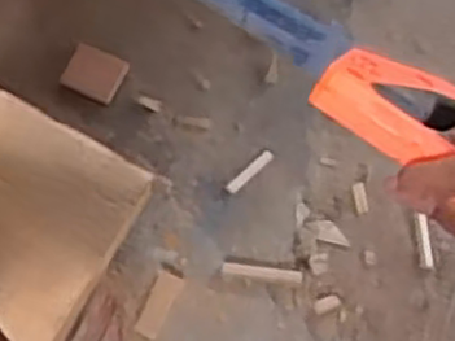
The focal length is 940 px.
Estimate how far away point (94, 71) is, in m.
1.621
